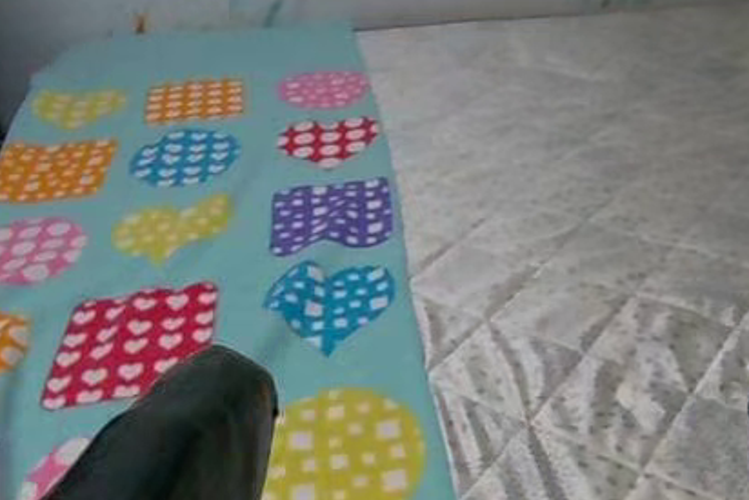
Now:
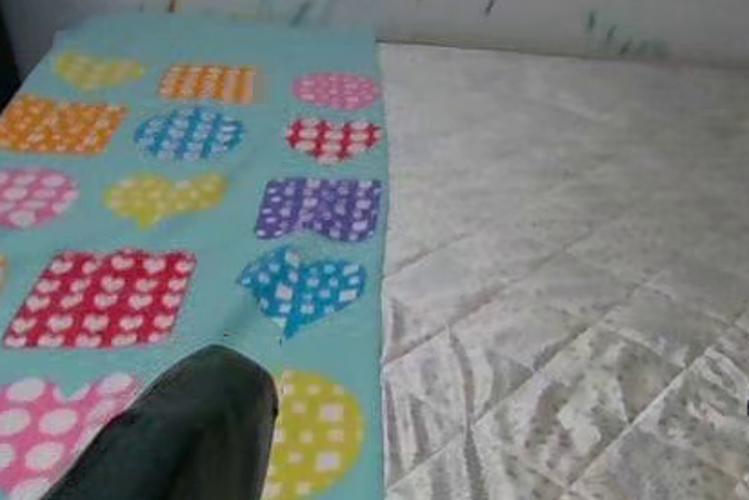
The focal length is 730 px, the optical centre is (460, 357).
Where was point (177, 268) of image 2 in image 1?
[200, 300]
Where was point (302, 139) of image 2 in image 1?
[299, 145]
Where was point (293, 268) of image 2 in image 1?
[317, 282]
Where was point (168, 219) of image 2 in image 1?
[181, 250]
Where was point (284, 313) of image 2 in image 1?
[318, 331]
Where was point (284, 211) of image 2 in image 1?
[296, 224]
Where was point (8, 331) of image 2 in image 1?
[45, 393]
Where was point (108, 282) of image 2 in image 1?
[134, 326]
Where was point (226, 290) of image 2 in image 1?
[255, 316]
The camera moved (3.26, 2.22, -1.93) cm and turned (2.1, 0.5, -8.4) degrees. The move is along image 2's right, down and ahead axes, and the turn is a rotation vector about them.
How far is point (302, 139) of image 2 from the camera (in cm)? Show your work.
Same point in image 1: (299, 145)
Lens distortion: small
Corrected for the turn = (299, 145) rotated by (-2.1, -0.5, 8.4) degrees = (325, 152)
Shift in x = 325 - 302 = 23 px
Pixels from centre = 325 - 460 = -135 px
Depth = (focal length × move right - pixels from centre × move ahead) / shift = (730 × 3.26 - (-135) × (-1.93)) / 23 = (2379.8 - 260.55) / 23 = 2119.25 / 23 = 92.1 cm
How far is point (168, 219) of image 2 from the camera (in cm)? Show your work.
Same point in image 1: (181, 250)
Lens distortion: small
Corrected for the turn = (181, 250) rotated by (-2.1, -0.5, 8.4) degrees = (192, 237)
Shift in x = 192 - 168 = 24 px
Pixels from centre = 192 - 460 = -268 px
Depth = (focal length × move right - pixels from centre × move ahead) / shift = (730 × 3.26 - (-268) × (-1.93)) / 24 = (2379.8 - 517.24) / 24 = 1862.56 / 24 = 77.6 cm
